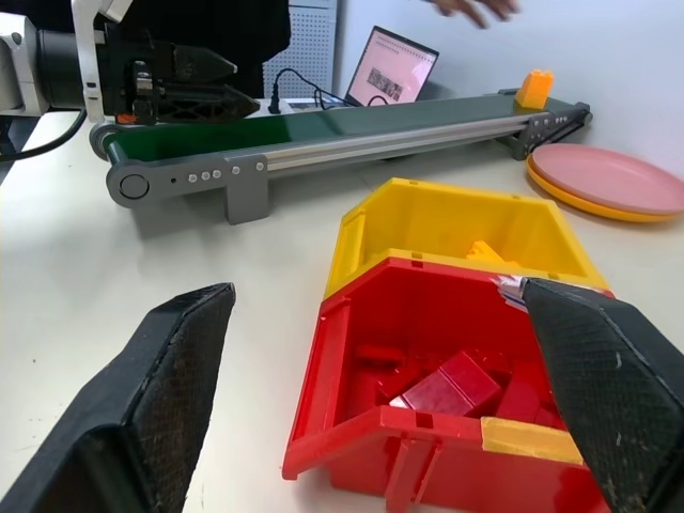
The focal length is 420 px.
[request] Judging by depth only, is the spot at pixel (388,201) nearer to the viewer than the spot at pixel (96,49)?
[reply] no
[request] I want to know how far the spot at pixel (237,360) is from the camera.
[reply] about 27.6 centimetres
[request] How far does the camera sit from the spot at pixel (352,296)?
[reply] about 25.9 centimetres
